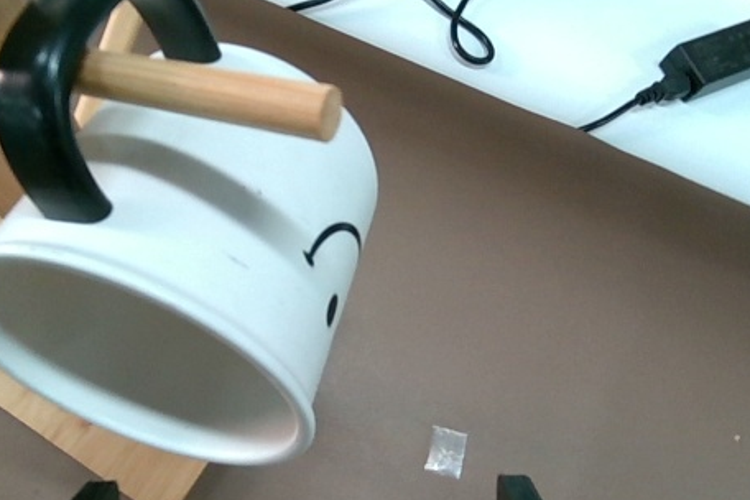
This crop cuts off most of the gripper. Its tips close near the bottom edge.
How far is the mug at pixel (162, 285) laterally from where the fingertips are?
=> Left 2.7 centimeters
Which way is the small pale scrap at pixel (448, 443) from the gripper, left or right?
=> Right
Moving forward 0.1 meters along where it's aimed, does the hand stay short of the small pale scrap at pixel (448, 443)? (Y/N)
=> Y
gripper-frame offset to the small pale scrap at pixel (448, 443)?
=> Right 7.3 centimeters, down 8.5 centimeters, forward 24.8 centimeters
